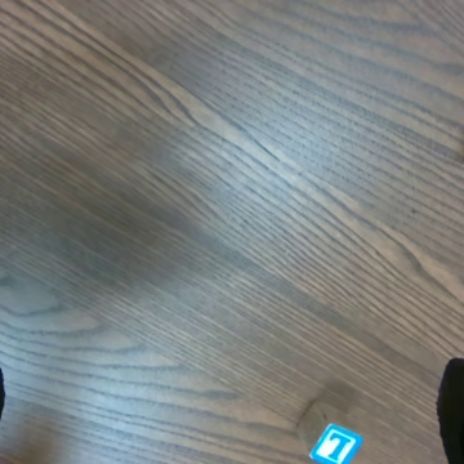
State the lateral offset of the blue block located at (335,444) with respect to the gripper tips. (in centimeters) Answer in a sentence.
The TCP must translate sideways to align with the blue block located at (335,444), by 8.5 centimeters right.
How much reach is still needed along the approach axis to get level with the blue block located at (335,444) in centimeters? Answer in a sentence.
The approach-axis offset between the TCP and the blue block located at (335,444) is 12.9 centimeters.
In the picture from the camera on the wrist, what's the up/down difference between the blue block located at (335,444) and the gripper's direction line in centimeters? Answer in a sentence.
The up/down move of the end effector in its own frame that lines it up with the blue block located at (335,444) is 19.2 centimeters down.
